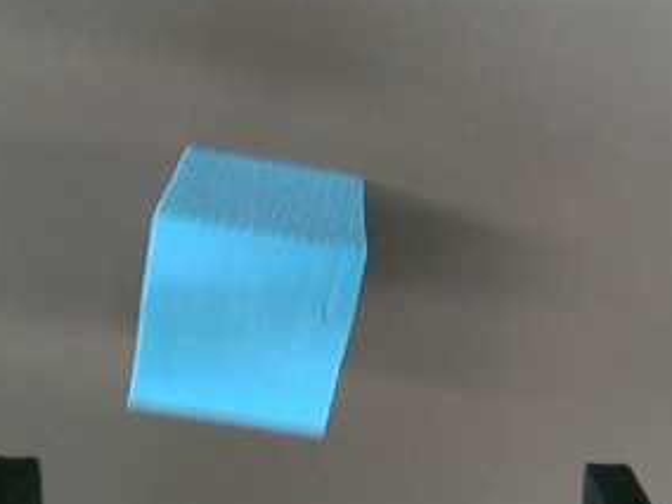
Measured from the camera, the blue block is 25 centimetres away.
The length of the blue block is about 8 centimetres.
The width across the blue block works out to 6 centimetres.
